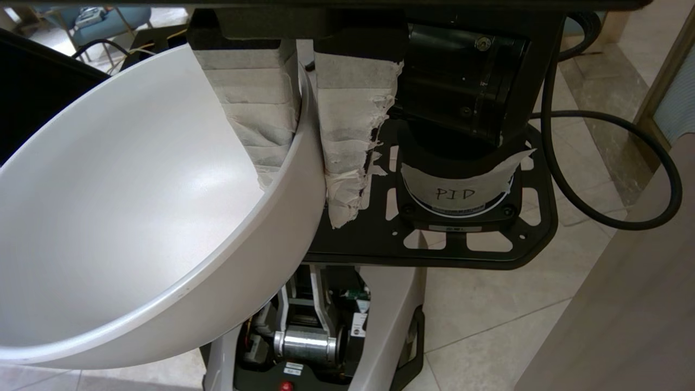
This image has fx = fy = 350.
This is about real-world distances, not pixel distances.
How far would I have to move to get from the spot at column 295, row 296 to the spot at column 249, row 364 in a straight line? 209 mm
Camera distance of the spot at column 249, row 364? 864 mm
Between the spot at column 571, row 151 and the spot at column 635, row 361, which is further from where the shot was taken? the spot at column 571, row 151
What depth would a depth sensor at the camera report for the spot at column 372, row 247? 294 mm
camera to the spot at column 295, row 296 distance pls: 852 mm
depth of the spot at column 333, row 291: 974 mm
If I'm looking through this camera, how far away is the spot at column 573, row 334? 490 mm
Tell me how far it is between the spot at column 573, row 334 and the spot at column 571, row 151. 1055 mm
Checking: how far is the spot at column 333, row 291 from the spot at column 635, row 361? 723 mm
